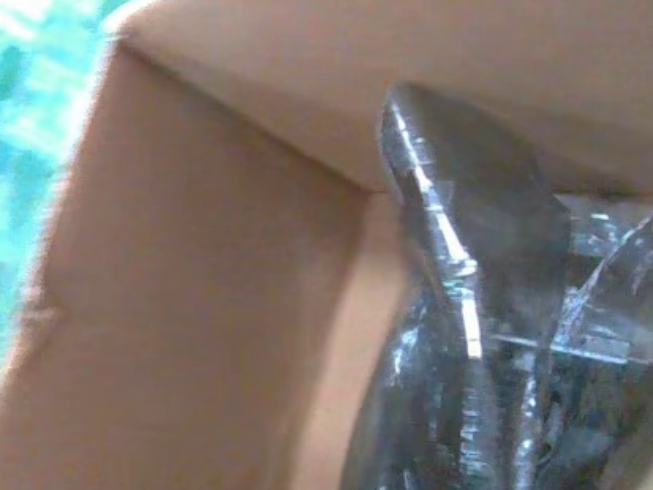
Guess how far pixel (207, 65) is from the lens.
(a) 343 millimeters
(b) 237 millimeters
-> b
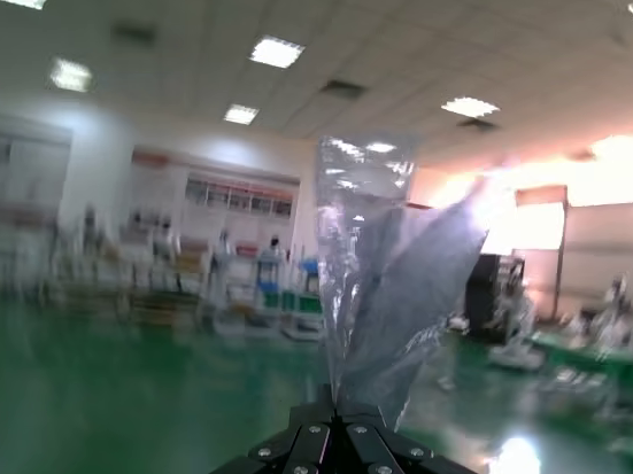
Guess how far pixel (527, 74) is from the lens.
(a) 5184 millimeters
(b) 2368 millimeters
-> a
